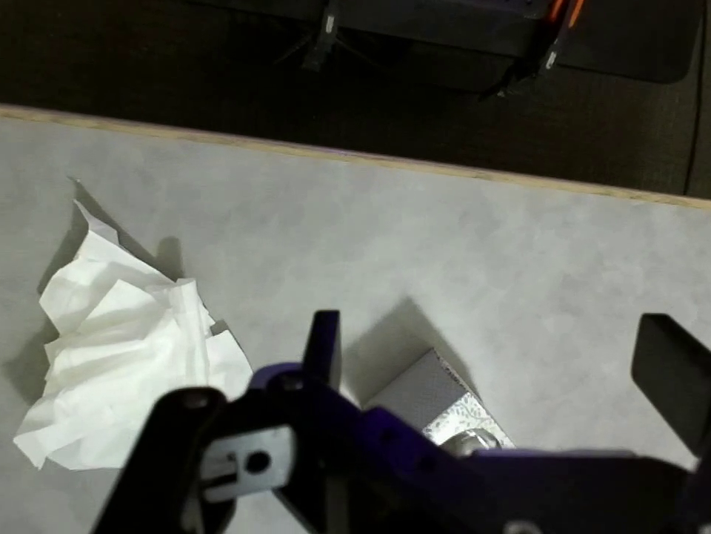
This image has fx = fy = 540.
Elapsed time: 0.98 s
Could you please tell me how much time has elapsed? The elapsed time is 0.98 seconds.
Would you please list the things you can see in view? I can see a crumpled white sheet, a small grey box-like object, a grey tabletop, and dark gripper parts.
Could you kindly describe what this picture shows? The picture shows a view from above of a grey tabletop with a crumpled white sheet on the left and a small box-like object partly hidden behind a dark gripper.
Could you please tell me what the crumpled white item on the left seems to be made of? It seems to be made of thin paper, like a tissue or paper towel.
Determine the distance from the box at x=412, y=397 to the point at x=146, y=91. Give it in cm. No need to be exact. approx. 100 cm
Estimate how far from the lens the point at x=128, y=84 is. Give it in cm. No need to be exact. approx. 124 cm
